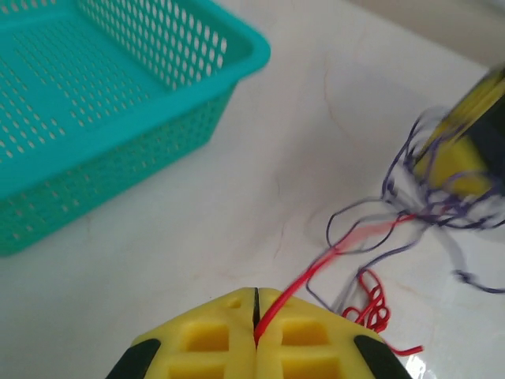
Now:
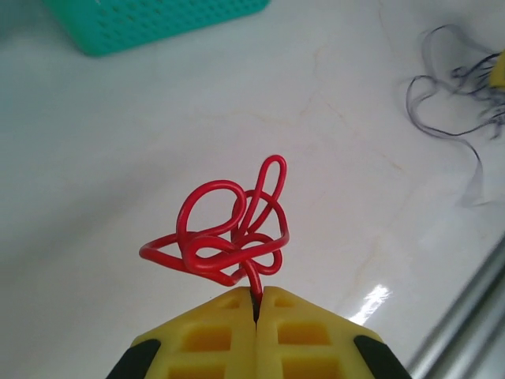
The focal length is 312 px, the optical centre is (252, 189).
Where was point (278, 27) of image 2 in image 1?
[228, 154]
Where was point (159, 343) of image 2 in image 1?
on the gripper
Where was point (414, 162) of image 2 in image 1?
[424, 273]
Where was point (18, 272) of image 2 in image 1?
out of view
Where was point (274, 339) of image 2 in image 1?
on the gripper
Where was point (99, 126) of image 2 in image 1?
[17, 353]
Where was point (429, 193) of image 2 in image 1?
[455, 310]
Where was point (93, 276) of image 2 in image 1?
out of view
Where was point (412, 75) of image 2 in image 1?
[385, 167]
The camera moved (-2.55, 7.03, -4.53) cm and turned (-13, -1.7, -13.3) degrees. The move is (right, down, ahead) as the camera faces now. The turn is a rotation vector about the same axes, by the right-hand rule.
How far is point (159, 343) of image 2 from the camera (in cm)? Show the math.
Same point in image 1: it moves with the camera, so can't triangulate
Estimated depth: about 6.3 cm
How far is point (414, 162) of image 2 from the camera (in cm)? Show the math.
Same point in image 1: (424, 273)
Lens distortion: small
Without the rotation = (424, 273) rotated by (13, 1.7, 13.3) degrees = (412, 238)
Shift in y = 238 - 162 = 76 px
Pixels from centre = 238 - 189 = 49 px
Depth = (focal length * move down - pixels from centre * move ahead) / shift = (312 * 7.03 - 49 * (-4.53)) / 76 = (2193.36 - (-221.97)) / 76 = 2415.33 / 76 = 31.8 cm
